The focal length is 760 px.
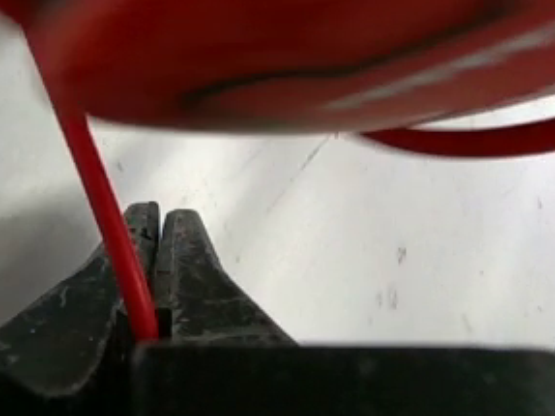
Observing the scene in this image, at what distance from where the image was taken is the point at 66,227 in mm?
151

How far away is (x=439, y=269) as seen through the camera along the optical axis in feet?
0.896

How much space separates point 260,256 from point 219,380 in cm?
16.4

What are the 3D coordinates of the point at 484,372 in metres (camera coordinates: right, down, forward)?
(0.009, 0.007, 0.036)

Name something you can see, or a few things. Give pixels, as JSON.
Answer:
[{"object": "thin red cable", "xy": [99, 198]}]

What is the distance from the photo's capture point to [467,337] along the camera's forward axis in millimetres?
284

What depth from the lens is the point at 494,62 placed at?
3.19 inches

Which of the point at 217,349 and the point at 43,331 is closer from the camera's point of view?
the point at 217,349

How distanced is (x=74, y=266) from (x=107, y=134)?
29mm

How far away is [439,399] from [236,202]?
0.159 m

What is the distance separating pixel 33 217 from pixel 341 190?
108 millimetres

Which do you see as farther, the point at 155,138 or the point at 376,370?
the point at 155,138

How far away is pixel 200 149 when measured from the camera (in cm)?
18.4

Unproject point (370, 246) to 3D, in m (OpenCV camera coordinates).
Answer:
(0.028, 0.011, 0.239)

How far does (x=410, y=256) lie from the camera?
25.8cm

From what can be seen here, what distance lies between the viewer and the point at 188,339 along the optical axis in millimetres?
83

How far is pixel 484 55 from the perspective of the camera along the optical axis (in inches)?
3.12

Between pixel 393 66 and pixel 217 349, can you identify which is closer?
pixel 217 349
